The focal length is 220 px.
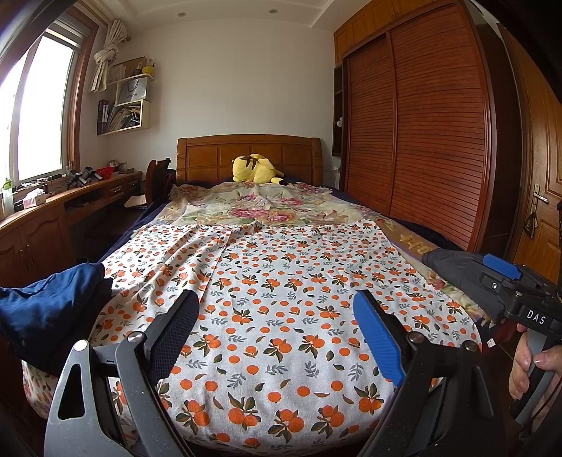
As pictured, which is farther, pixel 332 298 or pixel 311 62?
pixel 311 62

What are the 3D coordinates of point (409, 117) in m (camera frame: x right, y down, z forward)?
(0.774, -0.685, 0.936)

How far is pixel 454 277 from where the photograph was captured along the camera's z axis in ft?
1.59

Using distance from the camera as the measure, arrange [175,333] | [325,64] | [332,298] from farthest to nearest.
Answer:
[325,64] → [332,298] → [175,333]

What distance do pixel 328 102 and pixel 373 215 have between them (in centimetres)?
159.9

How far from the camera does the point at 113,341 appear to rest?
1.040 feet

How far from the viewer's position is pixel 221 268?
650mm

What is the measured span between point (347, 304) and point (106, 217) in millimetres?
1741

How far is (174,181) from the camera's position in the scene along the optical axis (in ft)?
5.94

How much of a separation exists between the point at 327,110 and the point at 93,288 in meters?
2.41

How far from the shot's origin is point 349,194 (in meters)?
1.80

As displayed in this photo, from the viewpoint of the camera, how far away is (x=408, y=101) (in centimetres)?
90.2

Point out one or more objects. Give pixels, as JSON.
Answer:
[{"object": "blue cloth", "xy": [45, 309]}]

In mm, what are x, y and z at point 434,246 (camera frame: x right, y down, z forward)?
(656, 41, 717)

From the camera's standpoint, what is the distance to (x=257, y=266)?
2.204 feet

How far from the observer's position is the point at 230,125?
6.188 ft

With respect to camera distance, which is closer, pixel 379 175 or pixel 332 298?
pixel 332 298

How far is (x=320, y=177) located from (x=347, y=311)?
184.7 centimetres
